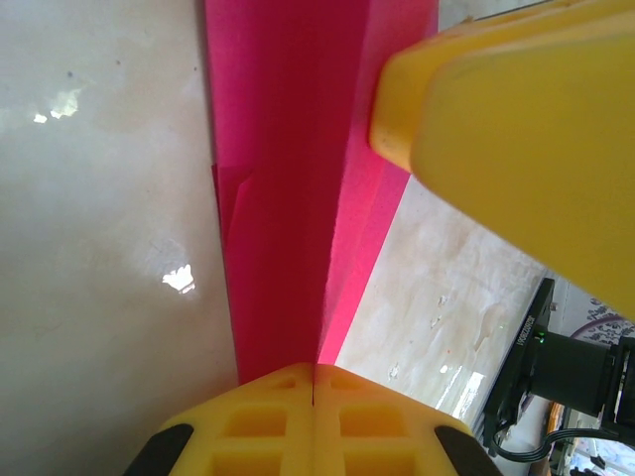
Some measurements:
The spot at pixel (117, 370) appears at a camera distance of 6.6 cm.
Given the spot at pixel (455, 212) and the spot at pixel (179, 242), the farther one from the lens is the spot at pixel (455, 212).
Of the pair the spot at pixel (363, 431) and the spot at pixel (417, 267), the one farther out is the spot at pixel (417, 267).
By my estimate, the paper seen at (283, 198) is 7.8 cm from the camera.
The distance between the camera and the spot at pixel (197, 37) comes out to 6.5 cm.
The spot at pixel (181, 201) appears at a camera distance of 6.9 cm.
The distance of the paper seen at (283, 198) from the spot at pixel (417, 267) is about 9.1 cm.
